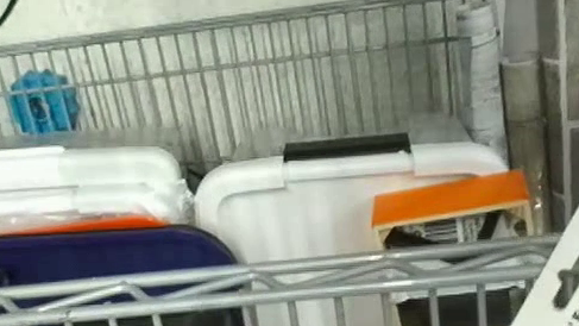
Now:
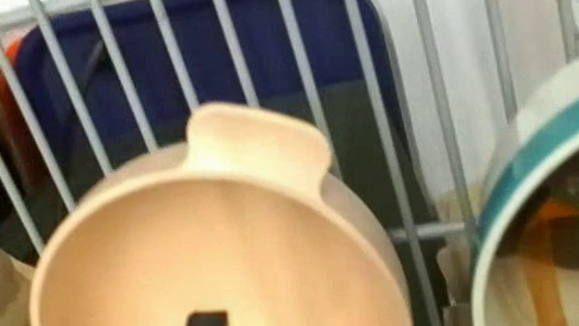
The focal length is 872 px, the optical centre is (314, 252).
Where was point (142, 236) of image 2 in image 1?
out of view
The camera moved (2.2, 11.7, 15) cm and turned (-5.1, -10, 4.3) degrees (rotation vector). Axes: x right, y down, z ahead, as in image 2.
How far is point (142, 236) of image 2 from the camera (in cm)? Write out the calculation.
Same point in image 1: out of view, so can't triangulate
Depth ~ 28.0 cm
